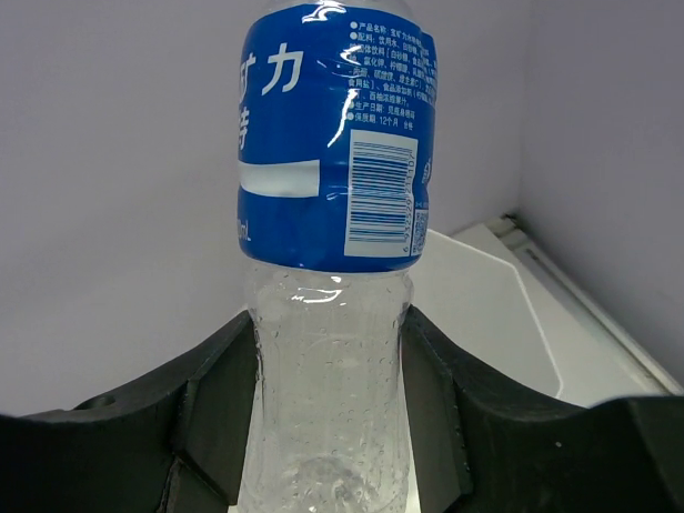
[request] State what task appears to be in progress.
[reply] The gripper seems to be grasping or holding a bottle.
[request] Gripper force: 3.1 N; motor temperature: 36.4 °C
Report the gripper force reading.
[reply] The gripper force is 3.1 N.
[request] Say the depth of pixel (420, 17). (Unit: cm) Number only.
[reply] 44.3
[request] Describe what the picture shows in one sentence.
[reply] A clear plastic bottle with a blue label printed in white Chinese text and a barcode stands between two black gripper fingers, with plain pale surfaces behind it.
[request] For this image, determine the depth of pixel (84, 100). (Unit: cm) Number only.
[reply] 38.5
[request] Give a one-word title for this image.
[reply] Bottle
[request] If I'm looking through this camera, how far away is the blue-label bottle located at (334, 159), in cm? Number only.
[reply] 10.4
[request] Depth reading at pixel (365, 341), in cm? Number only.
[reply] 12.6
